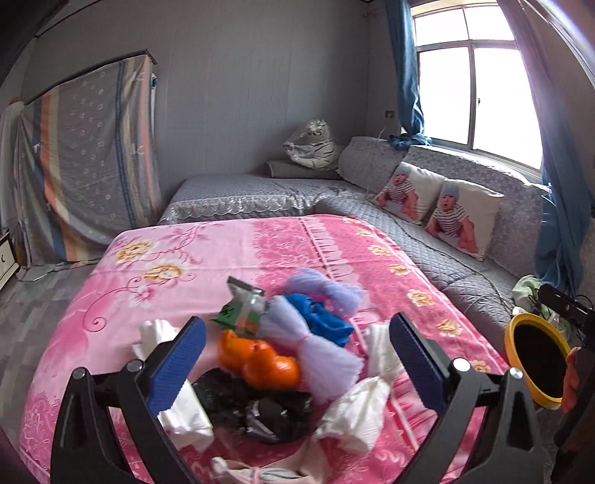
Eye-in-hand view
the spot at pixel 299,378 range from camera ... 8.1 inches.
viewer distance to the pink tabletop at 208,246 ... 18.7 inches.
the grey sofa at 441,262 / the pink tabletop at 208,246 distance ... 31.9 inches.
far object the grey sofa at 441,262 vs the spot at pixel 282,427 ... The grey sofa at 441,262.
